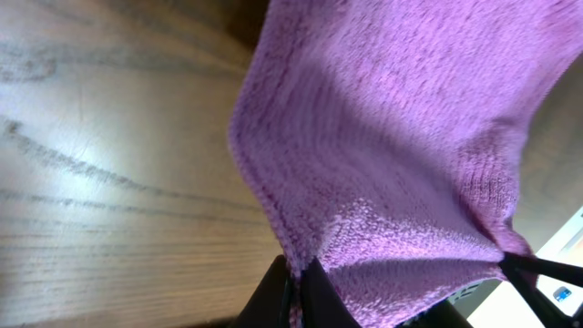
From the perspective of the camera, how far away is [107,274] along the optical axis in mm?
166

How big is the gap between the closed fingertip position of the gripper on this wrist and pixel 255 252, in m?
0.128

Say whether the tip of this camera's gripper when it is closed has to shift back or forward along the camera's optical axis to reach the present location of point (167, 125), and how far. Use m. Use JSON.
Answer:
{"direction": "forward", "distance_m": 0.040}

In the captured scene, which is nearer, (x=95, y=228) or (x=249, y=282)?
(x=95, y=228)

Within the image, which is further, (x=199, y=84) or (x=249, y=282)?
(x=249, y=282)

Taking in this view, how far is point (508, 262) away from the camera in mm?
259

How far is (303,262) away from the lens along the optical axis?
0.083 metres

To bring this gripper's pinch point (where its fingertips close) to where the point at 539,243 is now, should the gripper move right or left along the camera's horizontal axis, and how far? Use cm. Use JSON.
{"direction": "right", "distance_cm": 60.2}

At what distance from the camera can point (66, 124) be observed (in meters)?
0.116

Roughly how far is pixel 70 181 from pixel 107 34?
67 mm

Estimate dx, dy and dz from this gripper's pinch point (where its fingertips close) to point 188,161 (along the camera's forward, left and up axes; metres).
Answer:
(0.055, 0.053, 0.035)

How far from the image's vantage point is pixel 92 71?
111 millimetres

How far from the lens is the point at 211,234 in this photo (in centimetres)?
18.7

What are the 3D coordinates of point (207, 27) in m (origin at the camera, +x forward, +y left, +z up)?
(0.121, 0.036, 0.056)

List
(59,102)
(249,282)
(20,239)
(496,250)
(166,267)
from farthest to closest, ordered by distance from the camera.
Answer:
(496,250)
(249,282)
(166,267)
(20,239)
(59,102)

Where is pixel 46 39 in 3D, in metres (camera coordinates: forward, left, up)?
(0.100, 0.084, 0.043)

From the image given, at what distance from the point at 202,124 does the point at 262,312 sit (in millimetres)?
105

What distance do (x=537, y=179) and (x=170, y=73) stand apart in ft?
1.698

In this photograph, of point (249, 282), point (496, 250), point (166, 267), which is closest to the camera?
point (166, 267)

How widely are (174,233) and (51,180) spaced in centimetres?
6.7

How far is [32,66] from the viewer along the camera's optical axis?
0.335 feet

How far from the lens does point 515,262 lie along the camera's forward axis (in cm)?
25.6

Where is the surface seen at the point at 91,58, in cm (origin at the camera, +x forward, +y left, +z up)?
(10.8, 7.5, 3.9)

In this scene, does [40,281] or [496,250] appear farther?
[496,250]

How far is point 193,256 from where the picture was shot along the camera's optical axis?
18.9 centimetres

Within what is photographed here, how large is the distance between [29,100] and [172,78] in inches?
1.98
